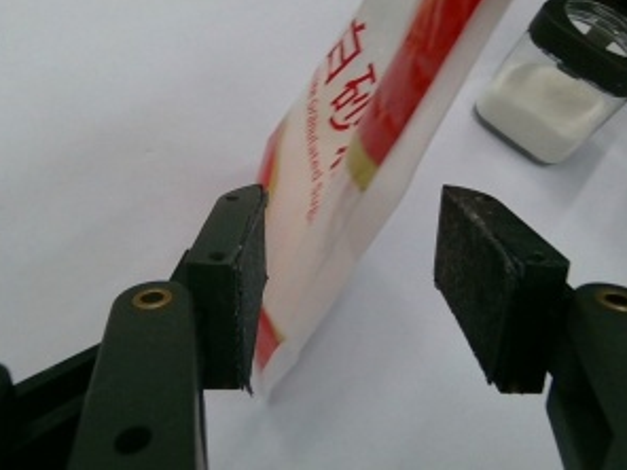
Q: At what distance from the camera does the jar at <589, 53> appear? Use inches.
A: 9.8 in.
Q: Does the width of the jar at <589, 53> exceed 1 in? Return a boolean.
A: True
